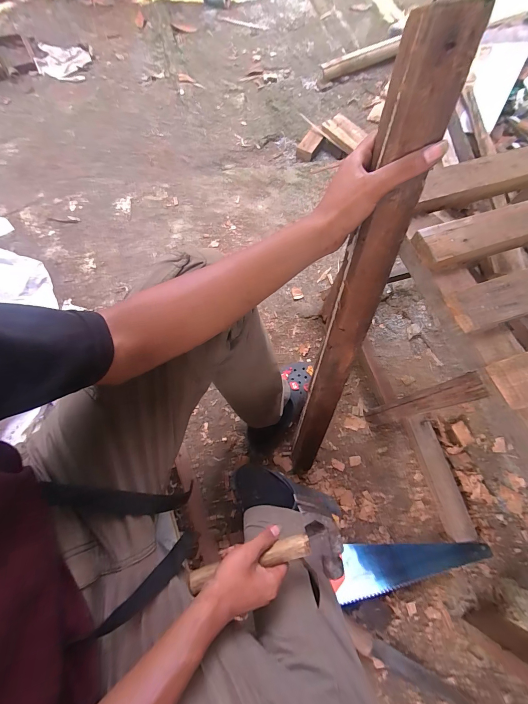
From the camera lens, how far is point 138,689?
31.0 centimetres

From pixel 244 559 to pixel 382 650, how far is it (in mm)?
469

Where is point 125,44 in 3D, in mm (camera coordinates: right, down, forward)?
(-649, -1432, 1265)

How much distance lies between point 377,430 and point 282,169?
951 mm

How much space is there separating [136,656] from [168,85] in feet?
5.549

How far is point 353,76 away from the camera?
4.110 ft

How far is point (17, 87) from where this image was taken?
1.120 meters

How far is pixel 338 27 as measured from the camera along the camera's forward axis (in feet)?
4.954

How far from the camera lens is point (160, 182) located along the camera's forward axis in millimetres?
982

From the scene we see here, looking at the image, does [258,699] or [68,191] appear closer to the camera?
[258,699]

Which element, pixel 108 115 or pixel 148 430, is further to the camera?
pixel 108 115

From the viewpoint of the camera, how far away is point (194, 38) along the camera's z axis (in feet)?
4.397

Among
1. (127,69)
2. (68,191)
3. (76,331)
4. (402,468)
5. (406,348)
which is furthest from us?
(127,69)

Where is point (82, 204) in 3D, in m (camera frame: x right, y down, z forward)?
(-0.621, -0.505, 0.946)

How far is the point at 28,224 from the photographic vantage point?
90.4 cm

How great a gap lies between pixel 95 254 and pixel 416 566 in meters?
1.143

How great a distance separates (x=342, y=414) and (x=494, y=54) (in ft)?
5.210

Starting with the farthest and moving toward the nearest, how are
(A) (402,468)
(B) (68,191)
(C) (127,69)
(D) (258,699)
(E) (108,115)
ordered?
1. (C) (127,69)
2. (E) (108,115)
3. (B) (68,191)
4. (A) (402,468)
5. (D) (258,699)

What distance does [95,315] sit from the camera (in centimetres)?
27.9

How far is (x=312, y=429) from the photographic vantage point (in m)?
0.596

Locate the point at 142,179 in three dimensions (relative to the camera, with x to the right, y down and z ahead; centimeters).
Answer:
(-43.5, -61.0, 98.5)

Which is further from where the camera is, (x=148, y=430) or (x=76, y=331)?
(x=148, y=430)

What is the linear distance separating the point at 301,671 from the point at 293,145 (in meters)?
1.418
